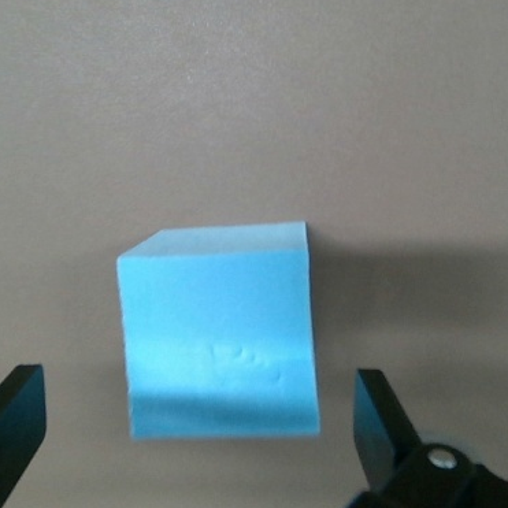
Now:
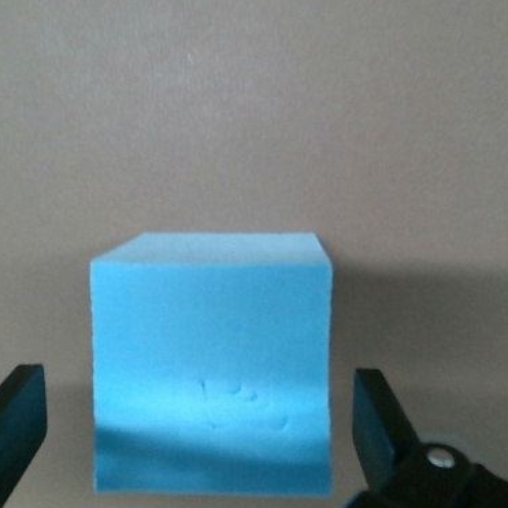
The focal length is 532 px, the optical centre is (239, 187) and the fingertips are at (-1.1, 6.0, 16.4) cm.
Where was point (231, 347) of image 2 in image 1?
[232, 320]
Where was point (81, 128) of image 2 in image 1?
[101, 144]
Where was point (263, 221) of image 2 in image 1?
[261, 213]
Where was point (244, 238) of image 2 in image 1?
[244, 230]
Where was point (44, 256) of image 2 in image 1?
[78, 255]
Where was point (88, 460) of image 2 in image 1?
[126, 414]
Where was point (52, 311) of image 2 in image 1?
[87, 300]
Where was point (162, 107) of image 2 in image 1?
[168, 122]
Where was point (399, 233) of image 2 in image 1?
[378, 217]
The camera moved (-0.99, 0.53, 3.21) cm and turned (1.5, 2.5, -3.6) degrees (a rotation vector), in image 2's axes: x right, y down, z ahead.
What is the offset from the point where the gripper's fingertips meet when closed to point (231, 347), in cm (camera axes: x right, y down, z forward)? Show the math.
In image 1: (232, 320)
Lens distortion: small
Corrected for the turn = (232, 320) rotated by (-1.5, -2.5, 3.6) degrees = (200, 334)
Parallax in x = 200 - 231 = -31 px
Pixels from centre = 200 - 239 = -39 px
Depth = (focal length × move right - pixels from centre × move ahead) / parallax = (532 × (-0.99) - (-39) × 3.21) / (-31) = (-526.68 - (-125.19)) / (-31) = -401.49 / (-31) = 13.0 cm
Right of the camera = (x - centre x) × depth / focal length = (231 - 239) × 13.0 / 532 = -0.2 cm
Down from the camera = (y - centre y) × depth / focal length = (347 - 187) × 13.0 / 532 = 3.9 cm
Offset = (right, down, depth) - fingertips = (-0.2, 3.9, 13.0) - (-1.1, 6.0, 16.4) = (0.9, -2.1, -3.4) cm
Between the fingers? no
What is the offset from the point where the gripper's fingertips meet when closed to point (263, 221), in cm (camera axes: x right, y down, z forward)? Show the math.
In image 1: (261, 213)
Lens distortion: small
Corrected for the turn = (261, 213) rotated by (-1.5, -2.5, 3.6) degrees = (236, 228)
Parallax in x = 236 - 263 = -27 px
Pixels from centre = 236 - 239 = -3 px
Depth = (focal length × move right - pixels from centre × move ahead) / parallax = (532 × (-0.99) - (-3) × 3.21) / (-27) = (-526.68 - (-9.63)) / (-27) = -517.05 / (-27) = 19.1 cm
Right of the camera = (x - centre x) × depth / focal length = (263 - 239) × 19.1 / 532 = 0.9 cm
Down from the camera = (y - centre y) × depth / focal length = (221 - 187) × 19.1 / 532 = 1.2 cm
Offset = (right, down, depth) - fingertips = (0.9, 1.2, 19.1) - (-1.1, 6.0, 16.4) = (2.0, -4.8, 2.7) cm
Between the fingers? no
